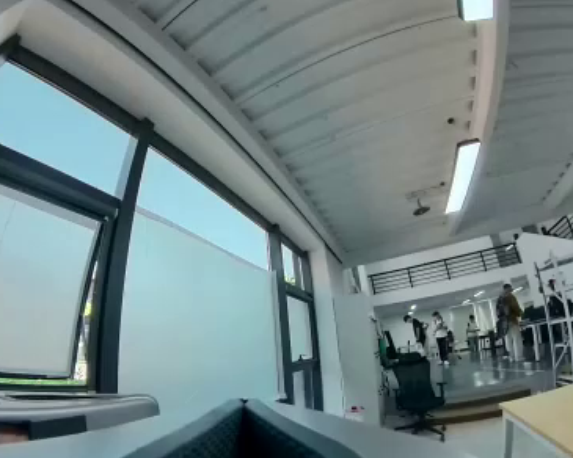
Q: What's the depth to the point at (x=195, y=163)? (Unit: m)
A: I'd say 1.76 meters.
Q: Tell me the distance between the camera and the point at (x=151, y=262). (Unit: m)
A: About 1.16 meters from the camera.
Q: distance camera the point at (x=204, y=190)
(Unit: m)
A: Roughly 1.88 meters.
